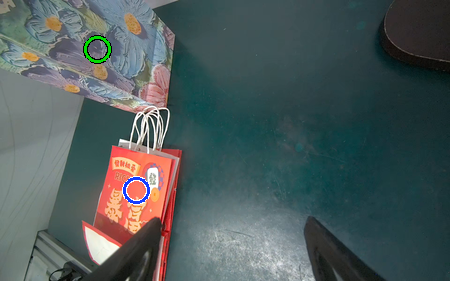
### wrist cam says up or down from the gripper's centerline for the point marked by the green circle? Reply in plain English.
Seen from the hand camera, aiming at the point marked by the green circle calls for a shift up.

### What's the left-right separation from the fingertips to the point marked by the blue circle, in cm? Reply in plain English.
The left-right offset of the point marked by the blue circle with respect to the end effector is 21 cm to the left.

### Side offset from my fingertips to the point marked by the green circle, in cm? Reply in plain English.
Lining my fingers up with the point marked by the green circle takes a sideways move of 24 cm to the left.

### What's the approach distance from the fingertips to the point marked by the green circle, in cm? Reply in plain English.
The remaining forward travel before the fingers are even with the point marked by the green circle is 25 cm.

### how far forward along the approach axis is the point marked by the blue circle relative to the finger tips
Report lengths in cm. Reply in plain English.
The approach depth from the fingertips to the point marked by the blue circle is about 20 cm.

